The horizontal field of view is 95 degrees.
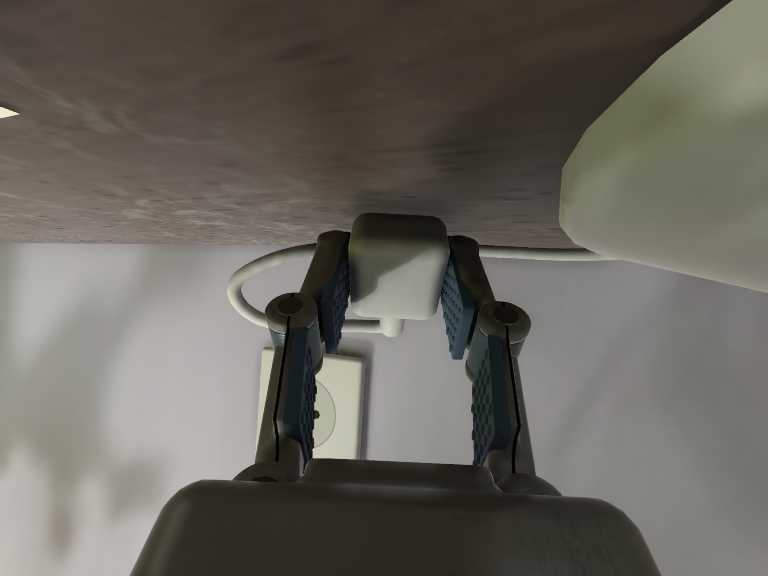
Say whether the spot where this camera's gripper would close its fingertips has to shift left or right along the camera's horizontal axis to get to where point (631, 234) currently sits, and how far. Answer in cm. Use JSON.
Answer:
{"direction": "right", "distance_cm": 4.6}

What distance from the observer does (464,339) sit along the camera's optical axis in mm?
114

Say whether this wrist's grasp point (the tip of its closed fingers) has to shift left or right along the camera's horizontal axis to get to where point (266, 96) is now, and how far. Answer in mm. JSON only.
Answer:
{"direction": "left", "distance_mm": 25}

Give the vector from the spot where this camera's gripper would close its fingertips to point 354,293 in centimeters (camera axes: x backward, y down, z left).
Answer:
(0.2, 0.6, 1.6)

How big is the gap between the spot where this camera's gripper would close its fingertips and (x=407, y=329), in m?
0.11

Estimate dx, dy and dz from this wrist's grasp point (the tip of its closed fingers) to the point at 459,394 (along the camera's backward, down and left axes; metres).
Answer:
(-0.087, 0.071, -0.043)

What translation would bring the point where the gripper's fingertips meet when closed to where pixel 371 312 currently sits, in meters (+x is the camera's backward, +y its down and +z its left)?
(-0.003, 0.013, 0.010)

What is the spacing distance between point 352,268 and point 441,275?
0.03 metres

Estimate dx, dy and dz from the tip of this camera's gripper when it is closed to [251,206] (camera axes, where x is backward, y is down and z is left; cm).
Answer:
(-1.0, -3.0, 6.0)

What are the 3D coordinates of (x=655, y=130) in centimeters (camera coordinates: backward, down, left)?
(-4.3, -1.9, -3.3)

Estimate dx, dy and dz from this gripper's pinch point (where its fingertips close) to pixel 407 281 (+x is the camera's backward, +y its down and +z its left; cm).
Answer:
(0.9, 0.1, -0.4)

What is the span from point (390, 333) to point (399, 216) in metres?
0.05

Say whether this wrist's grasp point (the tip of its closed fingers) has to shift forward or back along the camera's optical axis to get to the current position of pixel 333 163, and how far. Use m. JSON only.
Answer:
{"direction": "back", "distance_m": 0.044}

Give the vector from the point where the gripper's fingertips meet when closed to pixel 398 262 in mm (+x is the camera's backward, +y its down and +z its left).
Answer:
(15, -5, 0)

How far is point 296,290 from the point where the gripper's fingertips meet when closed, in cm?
15.1

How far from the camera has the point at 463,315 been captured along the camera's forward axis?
0.11 metres

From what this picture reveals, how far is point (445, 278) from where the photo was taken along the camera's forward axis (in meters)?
0.13

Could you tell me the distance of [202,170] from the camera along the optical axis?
0.10 meters

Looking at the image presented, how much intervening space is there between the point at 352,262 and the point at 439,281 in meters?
0.03

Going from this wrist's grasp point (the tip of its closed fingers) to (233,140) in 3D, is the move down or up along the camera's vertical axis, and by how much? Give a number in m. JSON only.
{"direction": "up", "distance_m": 0.031}
